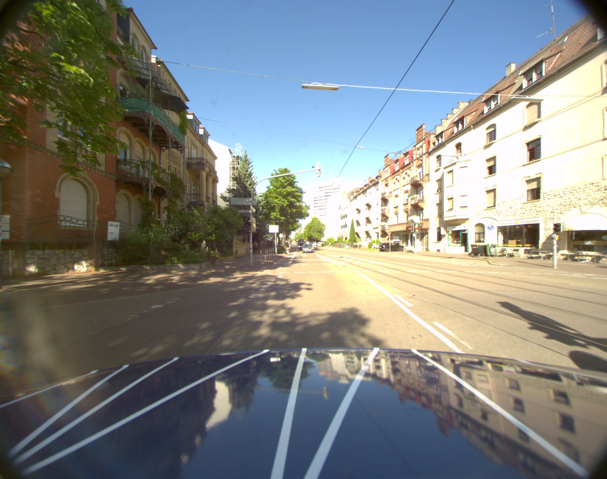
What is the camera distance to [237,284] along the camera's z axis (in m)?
8.67

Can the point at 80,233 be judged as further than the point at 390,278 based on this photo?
Yes

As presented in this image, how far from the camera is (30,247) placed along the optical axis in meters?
8.30

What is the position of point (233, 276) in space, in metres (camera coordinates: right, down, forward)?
(-3.46, 1.69, 10.42)

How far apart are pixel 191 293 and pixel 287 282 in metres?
3.61

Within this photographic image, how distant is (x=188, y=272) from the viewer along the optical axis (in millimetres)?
10907

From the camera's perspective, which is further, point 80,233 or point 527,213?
point 527,213

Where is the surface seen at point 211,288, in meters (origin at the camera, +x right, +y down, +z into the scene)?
(-3.47, 1.75, 7.91)

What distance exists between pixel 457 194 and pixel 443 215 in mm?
4273

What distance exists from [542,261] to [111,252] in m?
29.1

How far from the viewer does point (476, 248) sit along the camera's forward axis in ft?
73.2

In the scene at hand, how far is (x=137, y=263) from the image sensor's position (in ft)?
35.2

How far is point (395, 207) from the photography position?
42.5 meters

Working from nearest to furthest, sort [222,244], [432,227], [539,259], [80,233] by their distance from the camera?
[80,233] → [222,244] → [539,259] → [432,227]

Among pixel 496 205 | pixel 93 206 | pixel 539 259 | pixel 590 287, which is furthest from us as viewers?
pixel 496 205

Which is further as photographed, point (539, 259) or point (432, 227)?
point (432, 227)

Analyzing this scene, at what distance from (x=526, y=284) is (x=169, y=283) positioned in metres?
14.0

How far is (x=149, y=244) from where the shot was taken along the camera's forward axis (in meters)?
11.1

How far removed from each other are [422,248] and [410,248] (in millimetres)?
3016

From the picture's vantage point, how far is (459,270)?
13020 mm

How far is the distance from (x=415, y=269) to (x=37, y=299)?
15593 mm

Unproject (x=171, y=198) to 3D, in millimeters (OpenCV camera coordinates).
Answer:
(-9577, -3133, 15355)

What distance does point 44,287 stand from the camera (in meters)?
7.07
